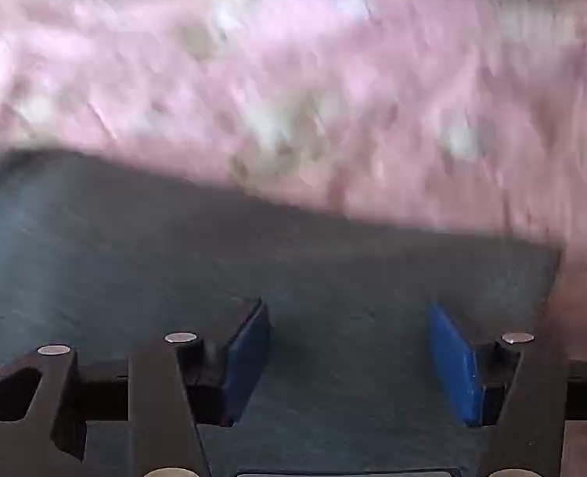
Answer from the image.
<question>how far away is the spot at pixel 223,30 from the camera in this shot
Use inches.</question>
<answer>12.8 in</answer>
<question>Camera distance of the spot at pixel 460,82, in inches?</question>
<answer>10.6 in</answer>
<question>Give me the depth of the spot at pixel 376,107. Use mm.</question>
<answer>274 mm</answer>
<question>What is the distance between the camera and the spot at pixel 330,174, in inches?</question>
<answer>10.2 in</answer>
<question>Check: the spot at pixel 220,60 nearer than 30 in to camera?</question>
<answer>yes</answer>
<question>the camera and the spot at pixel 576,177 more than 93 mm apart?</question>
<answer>yes</answer>
